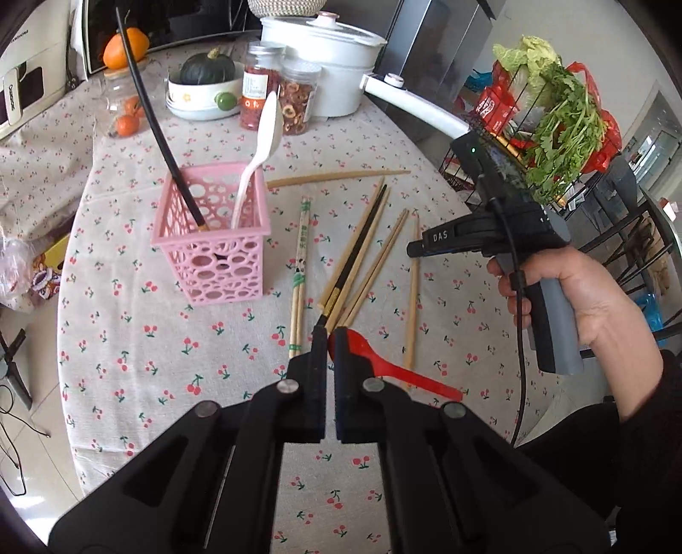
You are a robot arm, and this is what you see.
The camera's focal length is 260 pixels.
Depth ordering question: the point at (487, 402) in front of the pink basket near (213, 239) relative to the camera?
no
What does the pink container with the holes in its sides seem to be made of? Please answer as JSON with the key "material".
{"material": "plastic"}
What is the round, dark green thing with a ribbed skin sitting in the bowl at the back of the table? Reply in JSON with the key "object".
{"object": "squash"}
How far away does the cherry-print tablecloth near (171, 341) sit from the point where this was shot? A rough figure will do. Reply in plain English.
0.19 m.
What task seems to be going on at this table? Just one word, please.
Tidying
